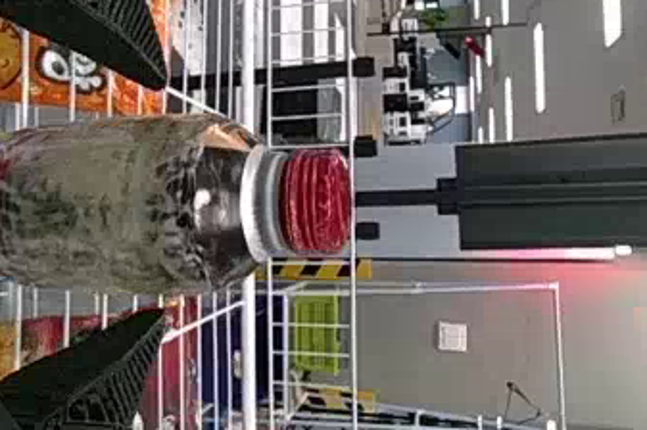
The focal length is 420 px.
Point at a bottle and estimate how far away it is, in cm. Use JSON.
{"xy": [146, 204], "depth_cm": 12.5}
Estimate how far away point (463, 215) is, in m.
1.237
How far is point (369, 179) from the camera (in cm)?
206.1
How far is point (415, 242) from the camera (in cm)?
194.6
